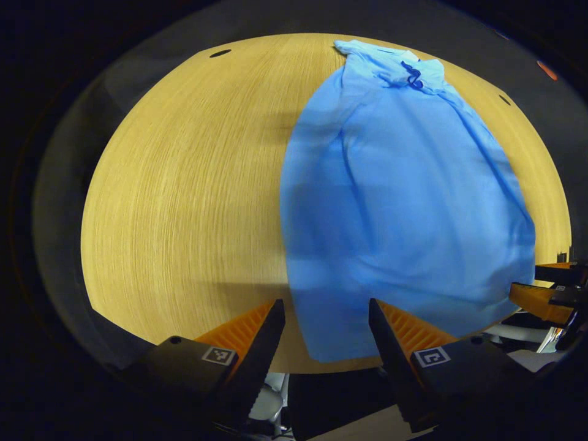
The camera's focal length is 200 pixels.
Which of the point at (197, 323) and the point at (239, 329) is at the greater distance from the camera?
the point at (197, 323)
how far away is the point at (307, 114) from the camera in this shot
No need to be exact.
19 cm
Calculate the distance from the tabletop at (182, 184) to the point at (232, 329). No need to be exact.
17 cm
